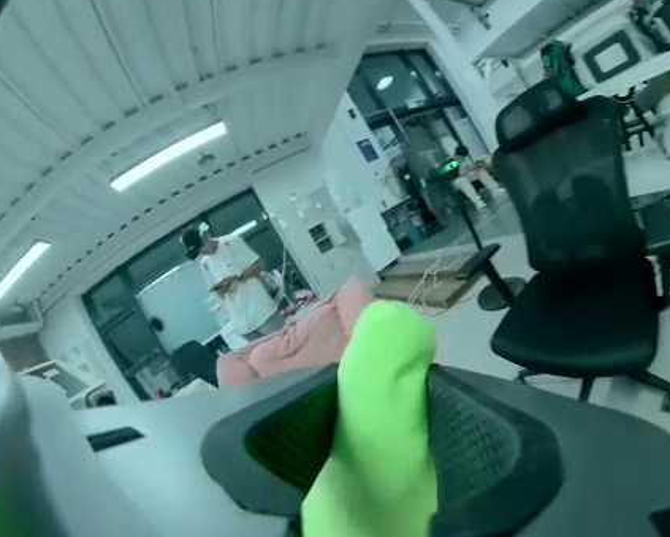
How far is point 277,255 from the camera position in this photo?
13.115ft

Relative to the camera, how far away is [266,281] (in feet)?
6.223

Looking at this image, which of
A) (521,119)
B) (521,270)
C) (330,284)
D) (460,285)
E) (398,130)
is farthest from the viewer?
(398,130)

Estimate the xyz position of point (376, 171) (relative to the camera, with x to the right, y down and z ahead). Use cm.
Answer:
(70.6, -175.4, 409.1)

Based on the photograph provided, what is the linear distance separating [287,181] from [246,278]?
2524 mm

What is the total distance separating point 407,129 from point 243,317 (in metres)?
4.986

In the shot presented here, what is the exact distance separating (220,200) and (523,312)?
4121 mm

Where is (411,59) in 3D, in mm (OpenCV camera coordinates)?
(1731, -5464, 4727)

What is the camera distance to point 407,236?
3.873 m

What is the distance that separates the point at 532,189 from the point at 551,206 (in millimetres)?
101

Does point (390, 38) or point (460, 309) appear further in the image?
point (390, 38)

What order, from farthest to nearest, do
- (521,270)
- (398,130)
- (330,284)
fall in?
(398,130) > (330,284) > (521,270)

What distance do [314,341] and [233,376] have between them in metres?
0.316

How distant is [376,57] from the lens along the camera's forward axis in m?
4.544

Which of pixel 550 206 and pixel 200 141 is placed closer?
pixel 550 206

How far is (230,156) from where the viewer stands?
3256mm

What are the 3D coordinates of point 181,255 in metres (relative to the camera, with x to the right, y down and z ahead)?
(-2.469, -0.169, 3.676)

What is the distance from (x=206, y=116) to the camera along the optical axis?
221.0 cm

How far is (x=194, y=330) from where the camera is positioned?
144.04 inches

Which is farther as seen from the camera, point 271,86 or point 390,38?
point 390,38

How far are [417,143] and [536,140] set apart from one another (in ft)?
15.561

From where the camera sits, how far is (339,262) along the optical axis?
351.6 cm

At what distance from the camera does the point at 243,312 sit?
1724 mm
